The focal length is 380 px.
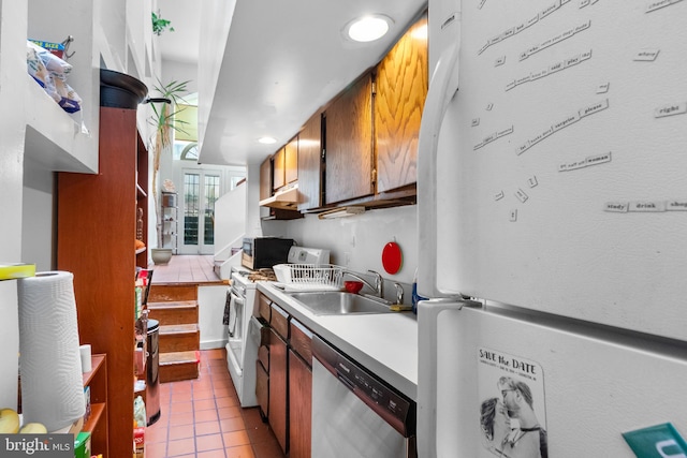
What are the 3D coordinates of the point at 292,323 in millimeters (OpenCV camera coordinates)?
(-276, 511, 2070)

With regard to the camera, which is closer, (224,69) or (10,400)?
(10,400)

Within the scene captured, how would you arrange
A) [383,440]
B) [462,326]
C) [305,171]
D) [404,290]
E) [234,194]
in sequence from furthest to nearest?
[234,194]
[305,171]
[404,290]
[383,440]
[462,326]

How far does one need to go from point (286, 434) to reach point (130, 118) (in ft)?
6.00

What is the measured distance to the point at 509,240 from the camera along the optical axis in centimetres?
53

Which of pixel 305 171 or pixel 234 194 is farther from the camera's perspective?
pixel 234 194

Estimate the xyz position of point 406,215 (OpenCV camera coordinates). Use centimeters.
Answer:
(36, -8, 218)

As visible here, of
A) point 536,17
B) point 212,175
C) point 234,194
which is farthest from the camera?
point 212,175

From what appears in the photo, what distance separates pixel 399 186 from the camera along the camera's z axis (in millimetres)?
1675

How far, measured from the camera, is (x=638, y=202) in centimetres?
39

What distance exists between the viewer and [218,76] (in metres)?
2.13

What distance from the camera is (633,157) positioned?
392 millimetres

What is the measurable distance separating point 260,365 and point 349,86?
6.67ft

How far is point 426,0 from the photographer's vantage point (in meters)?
1.44

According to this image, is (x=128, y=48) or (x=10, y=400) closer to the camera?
(x=10, y=400)

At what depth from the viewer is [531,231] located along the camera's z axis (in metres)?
0.50

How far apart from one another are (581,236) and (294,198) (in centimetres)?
270

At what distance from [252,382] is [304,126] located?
2051 millimetres

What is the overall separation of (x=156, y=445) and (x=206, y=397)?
2.49 feet

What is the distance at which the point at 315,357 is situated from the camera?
169 centimetres

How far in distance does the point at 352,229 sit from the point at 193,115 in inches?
237

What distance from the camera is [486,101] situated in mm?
578

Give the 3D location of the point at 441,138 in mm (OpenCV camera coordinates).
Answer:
(176, -162, 687)
